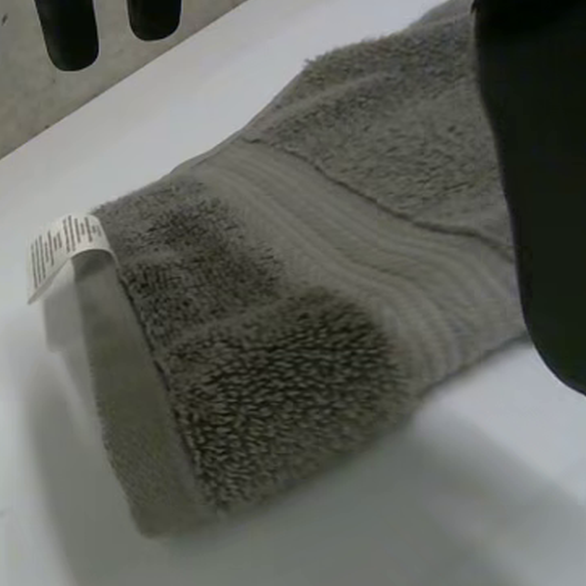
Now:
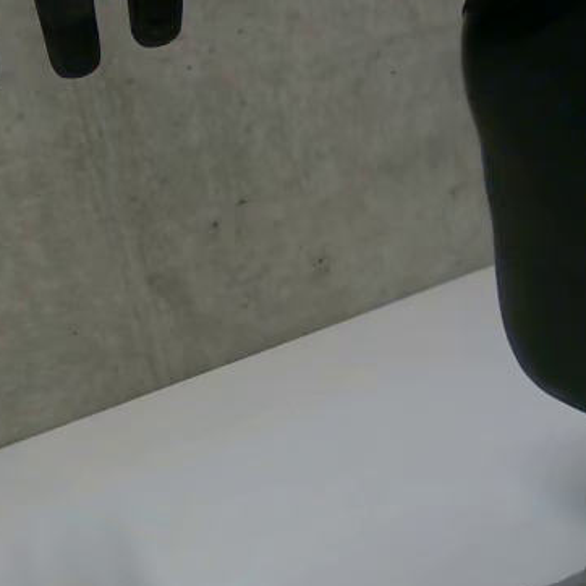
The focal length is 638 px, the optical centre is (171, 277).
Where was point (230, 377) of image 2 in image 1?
out of view
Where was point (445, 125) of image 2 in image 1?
out of view
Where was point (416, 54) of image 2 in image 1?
out of view
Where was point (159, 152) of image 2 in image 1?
out of view
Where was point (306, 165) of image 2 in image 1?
out of view
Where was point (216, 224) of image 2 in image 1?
out of view
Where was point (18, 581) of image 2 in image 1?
[180, 148]
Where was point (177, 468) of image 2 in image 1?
[298, 35]
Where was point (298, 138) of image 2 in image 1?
out of view
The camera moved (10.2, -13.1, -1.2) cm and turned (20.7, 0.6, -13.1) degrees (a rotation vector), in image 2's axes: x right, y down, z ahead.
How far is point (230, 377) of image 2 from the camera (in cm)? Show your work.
Same point in image 1: out of view, so can't triangulate
Estimated depth ≈ 66.5 cm
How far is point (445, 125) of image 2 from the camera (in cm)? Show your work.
Same point in image 1: out of view, so can't triangulate
Estimated depth ≈ 76.4 cm
